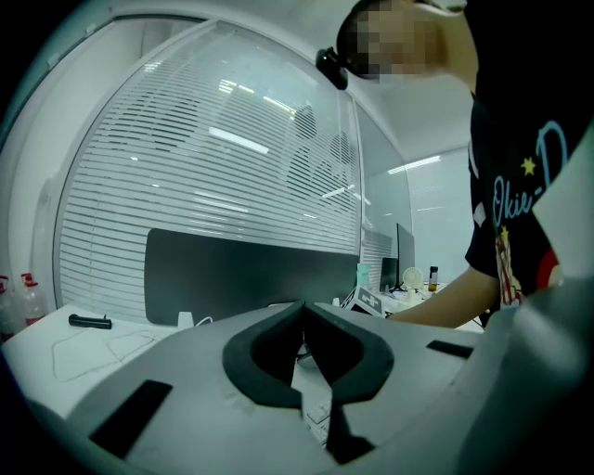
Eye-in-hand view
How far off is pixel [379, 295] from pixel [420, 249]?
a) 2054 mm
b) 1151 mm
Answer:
b
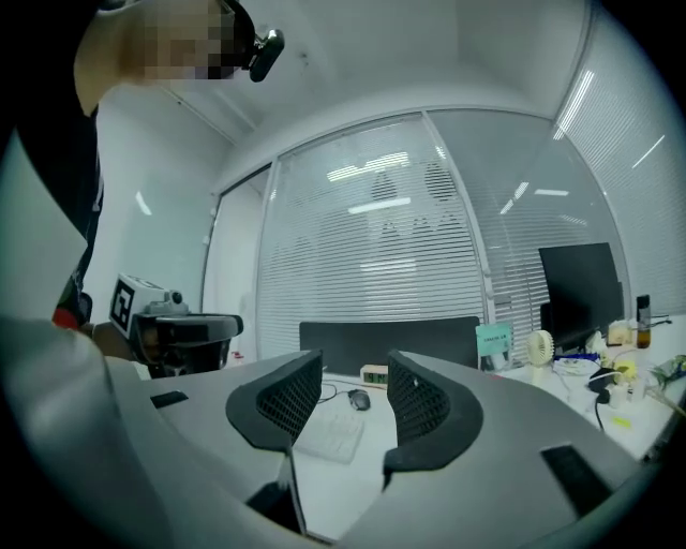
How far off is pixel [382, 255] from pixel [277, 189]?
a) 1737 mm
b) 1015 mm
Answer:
b
